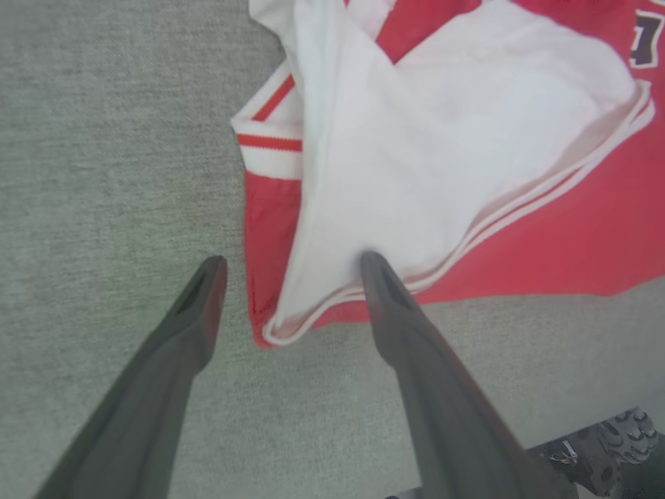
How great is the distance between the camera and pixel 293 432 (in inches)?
5.59

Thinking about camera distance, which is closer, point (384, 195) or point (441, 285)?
point (384, 195)

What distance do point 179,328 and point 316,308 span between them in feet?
0.17

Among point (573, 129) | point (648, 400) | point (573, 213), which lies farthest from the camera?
point (648, 400)

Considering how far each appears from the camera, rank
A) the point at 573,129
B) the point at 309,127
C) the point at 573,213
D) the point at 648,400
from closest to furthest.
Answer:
the point at 309,127, the point at 573,129, the point at 573,213, the point at 648,400

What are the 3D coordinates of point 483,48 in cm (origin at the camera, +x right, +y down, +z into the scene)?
(5.2, -7.0, 11.7)

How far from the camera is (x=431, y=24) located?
121mm

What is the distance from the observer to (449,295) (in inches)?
5.79

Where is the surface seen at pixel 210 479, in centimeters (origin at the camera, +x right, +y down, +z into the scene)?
(-4.9, 9.4, 13.6)

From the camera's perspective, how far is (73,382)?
0.363 ft

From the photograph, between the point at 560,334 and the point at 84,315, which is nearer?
the point at 84,315

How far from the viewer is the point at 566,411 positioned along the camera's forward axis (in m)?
0.19

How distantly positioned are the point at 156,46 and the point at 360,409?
15.9 cm

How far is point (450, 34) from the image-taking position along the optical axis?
0.379ft

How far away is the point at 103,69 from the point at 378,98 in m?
0.09

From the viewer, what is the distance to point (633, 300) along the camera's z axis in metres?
0.19

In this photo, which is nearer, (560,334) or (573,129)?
(573,129)

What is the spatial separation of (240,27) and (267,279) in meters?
0.09

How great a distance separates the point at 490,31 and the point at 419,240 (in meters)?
0.08

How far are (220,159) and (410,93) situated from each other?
6.6cm

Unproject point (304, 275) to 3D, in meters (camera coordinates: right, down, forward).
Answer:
(-0.010, 0.009, 0.114)

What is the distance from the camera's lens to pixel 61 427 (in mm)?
113

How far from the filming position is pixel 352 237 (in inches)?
4.47
